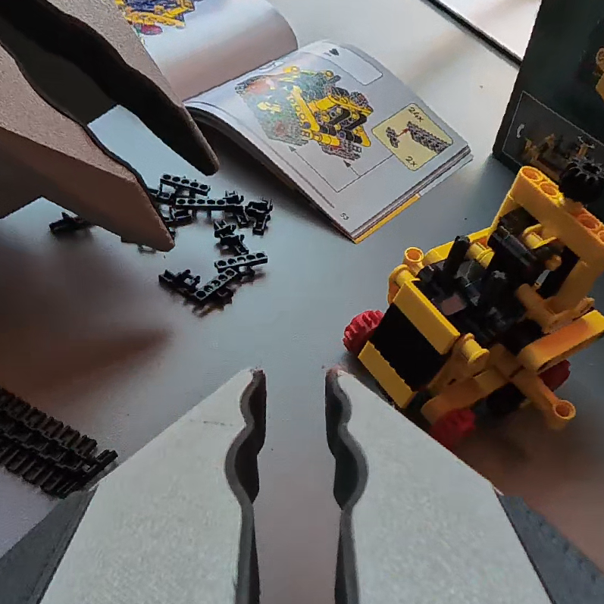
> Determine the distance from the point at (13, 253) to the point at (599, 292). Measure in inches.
9.5 inches
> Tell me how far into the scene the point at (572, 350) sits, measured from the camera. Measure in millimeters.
197 millimeters
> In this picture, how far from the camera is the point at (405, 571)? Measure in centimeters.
7.5 centimeters
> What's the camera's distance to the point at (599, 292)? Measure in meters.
0.274 meters
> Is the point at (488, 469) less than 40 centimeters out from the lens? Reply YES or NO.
YES
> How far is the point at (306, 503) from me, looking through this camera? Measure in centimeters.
18.2 centimeters
